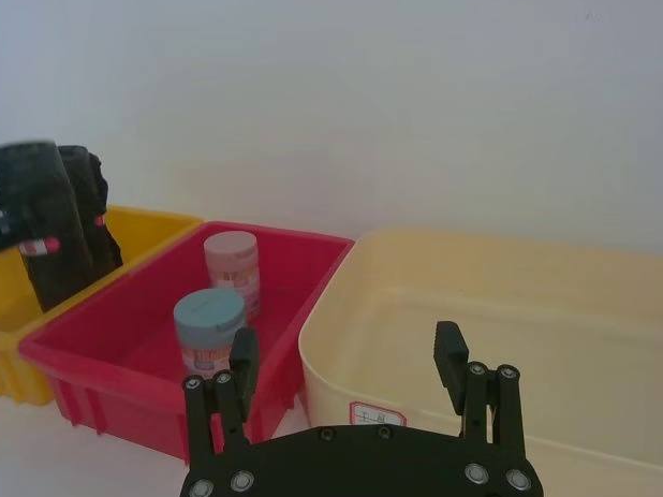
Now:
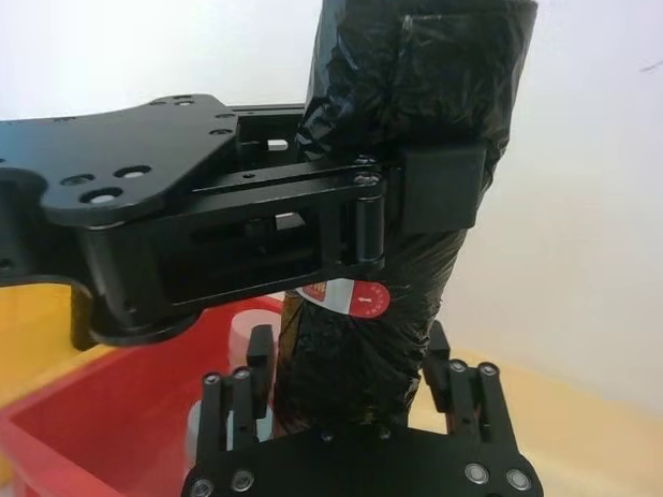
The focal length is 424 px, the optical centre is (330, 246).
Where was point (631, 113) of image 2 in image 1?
out of view
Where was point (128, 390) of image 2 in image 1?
[130, 316]
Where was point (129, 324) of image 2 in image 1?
moved
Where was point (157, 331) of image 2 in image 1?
moved
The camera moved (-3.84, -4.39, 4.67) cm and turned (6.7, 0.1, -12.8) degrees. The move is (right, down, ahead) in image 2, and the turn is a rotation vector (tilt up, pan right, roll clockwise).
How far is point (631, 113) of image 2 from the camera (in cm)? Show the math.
Same point in image 1: out of view, so can't triangulate
Depth by eye ≈ 32.0 cm
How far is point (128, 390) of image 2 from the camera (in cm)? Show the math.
Same point in image 1: (130, 316)
Lens distortion: small
Corrected for the turn = (130, 316) rotated by (-6.7, -0.1, 12.8) degrees = (109, 320)
Parallax in y = 320 - 390 = -70 px
Pixels from centre = 320 - 246 = 74 px
Depth = (focal length * move down - pixels from centre * move ahead) / parallax = (424 * (-4.39) - 74 * 4.67) / (-70) = (-1861.36 - 345.58) / (-70) = -2206.94 / (-70) = 31.5 cm
